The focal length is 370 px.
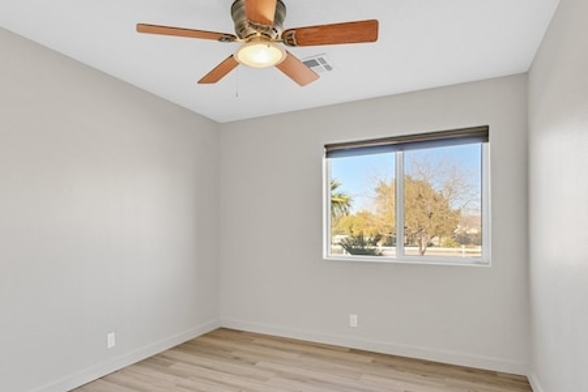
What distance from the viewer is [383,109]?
143 inches

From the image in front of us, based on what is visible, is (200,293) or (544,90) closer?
(544,90)

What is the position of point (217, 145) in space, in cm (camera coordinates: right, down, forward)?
(-93, -59, 441)

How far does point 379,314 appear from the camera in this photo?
3489mm

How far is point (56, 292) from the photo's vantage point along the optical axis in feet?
8.21

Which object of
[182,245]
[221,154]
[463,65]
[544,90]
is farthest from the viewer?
[221,154]

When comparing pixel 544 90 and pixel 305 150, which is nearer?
pixel 544 90

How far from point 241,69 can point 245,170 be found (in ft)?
4.78

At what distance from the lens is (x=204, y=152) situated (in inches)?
164

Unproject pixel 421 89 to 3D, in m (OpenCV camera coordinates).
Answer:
(1.14, -0.95, 3.49)

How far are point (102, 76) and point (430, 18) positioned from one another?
2467mm

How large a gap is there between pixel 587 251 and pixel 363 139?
2.26 metres

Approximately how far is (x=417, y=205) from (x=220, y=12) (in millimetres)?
2399

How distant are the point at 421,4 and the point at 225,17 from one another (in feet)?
3.75

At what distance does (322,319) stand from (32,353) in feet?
8.24

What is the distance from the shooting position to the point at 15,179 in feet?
7.59

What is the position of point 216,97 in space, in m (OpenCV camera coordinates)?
(-0.77, -0.94, 3.59)

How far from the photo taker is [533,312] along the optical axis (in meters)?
2.81

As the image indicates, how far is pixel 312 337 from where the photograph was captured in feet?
12.2

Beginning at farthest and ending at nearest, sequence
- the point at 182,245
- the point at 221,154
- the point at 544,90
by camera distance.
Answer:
the point at 221,154, the point at 182,245, the point at 544,90

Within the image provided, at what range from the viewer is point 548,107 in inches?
96.2

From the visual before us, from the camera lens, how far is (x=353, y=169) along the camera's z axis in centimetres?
389

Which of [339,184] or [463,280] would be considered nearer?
[463,280]
